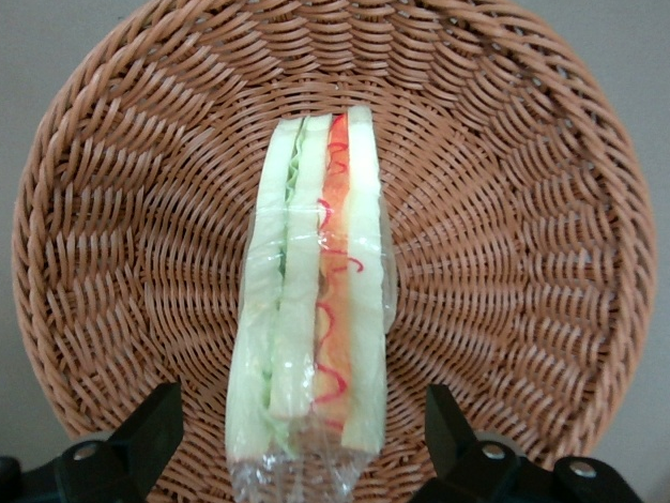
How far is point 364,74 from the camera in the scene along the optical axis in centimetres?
21.1

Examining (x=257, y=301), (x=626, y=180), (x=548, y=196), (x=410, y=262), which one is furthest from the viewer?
(x=410, y=262)

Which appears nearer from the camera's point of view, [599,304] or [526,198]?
[599,304]

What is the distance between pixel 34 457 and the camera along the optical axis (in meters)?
0.271

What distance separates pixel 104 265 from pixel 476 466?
8.02 inches

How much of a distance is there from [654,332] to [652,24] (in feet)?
0.562

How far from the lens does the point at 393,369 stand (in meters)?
0.240

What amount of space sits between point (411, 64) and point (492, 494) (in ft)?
0.584

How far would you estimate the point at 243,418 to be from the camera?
0.122 metres

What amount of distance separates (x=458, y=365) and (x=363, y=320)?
127mm

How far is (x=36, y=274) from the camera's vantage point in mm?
193

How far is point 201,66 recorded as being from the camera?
0.192m

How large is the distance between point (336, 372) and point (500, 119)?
14.6 centimetres

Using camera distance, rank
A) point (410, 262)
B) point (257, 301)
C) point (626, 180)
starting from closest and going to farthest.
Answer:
point (257, 301) → point (626, 180) → point (410, 262)

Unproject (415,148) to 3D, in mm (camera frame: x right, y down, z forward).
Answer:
(42, -54, 217)

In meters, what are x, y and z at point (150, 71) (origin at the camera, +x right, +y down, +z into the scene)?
(-0.081, -0.079, 0.183)

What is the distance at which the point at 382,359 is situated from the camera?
0.132m

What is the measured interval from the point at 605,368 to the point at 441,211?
0.106 metres

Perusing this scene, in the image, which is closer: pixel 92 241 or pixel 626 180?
pixel 626 180

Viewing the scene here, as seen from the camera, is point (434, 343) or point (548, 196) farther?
point (434, 343)

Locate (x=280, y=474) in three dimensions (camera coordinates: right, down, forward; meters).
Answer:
(-0.015, 0.064, 0.118)

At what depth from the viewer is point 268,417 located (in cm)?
12.1

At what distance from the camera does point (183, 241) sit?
23.0 cm
